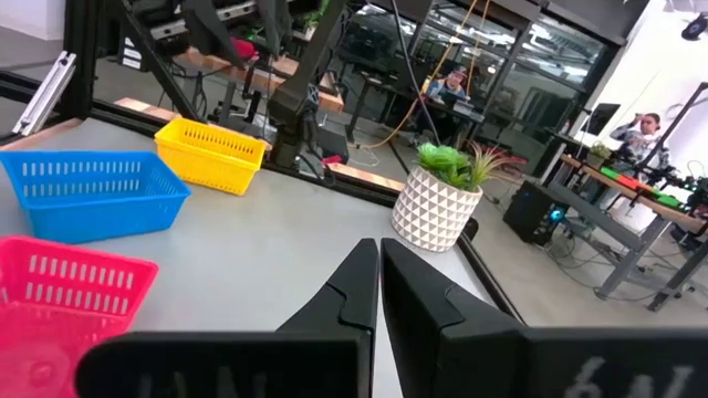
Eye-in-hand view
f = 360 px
Q1. Counting pixel columns from the left edge, does the basket near 212,155 come before the middle column?
A1. yes

Q2. Would a gripper entering from the right border of the photo reach the basket near 212,155 sooner than one entering from the left border?
A2. no

Q3. If the plant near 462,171 were pushed directly away from the centre of the photo, which way would it move in the image, left or right?
A3. right

